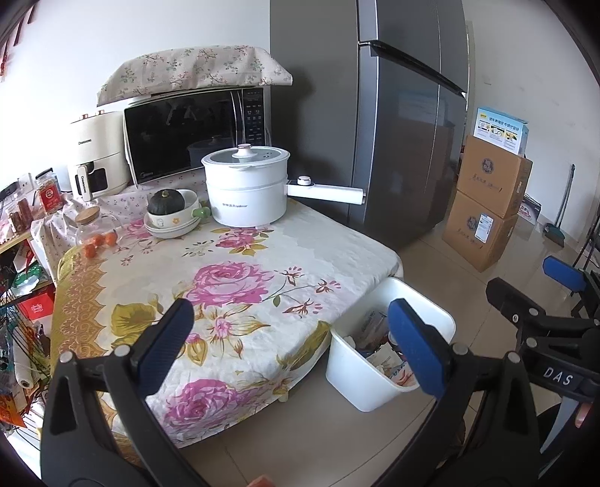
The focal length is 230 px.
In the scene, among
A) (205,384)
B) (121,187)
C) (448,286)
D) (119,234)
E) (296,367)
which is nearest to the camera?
(205,384)

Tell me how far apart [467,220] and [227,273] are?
1.115 meters

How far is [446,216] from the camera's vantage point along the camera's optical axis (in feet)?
4.037

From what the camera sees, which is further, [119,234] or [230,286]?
[119,234]

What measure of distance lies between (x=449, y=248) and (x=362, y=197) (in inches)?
32.55

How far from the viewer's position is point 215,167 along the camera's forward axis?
503 millimetres

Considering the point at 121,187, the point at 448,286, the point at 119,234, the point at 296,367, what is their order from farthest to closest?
1. the point at 448,286
2. the point at 121,187
3. the point at 119,234
4. the point at 296,367

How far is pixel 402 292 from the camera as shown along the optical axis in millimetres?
482

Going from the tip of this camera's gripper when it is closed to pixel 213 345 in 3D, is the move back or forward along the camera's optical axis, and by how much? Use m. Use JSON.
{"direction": "forward", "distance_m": 0.181}

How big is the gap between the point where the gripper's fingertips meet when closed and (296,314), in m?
0.254

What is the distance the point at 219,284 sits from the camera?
423mm

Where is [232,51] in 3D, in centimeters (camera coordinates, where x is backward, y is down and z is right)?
(-50.6, -54.8, -17.0)

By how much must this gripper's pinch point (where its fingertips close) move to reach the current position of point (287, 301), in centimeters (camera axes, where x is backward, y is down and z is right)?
(-25.9, 8.0, -0.3)

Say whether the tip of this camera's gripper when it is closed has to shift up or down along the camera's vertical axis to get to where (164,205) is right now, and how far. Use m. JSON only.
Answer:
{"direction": "up", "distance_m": 0.113}

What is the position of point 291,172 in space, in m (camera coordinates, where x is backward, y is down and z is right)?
(-0.983, -0.275, 0.009)

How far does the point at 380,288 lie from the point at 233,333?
0.348 metres

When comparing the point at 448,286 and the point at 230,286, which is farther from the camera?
the point at 448,286

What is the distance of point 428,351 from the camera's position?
0.219ft

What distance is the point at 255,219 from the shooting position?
0.576 metres

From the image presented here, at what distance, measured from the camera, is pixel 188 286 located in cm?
41.9

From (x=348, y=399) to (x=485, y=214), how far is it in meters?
0.979

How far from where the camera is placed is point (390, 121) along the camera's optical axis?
55.8 cm

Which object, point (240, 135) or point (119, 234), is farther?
point (240, 135)

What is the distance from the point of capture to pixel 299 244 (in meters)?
0.541

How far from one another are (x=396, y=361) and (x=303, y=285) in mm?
298

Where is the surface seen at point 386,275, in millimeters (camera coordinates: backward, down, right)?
(-455, 84, 204)

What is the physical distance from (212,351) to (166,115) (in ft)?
2.005
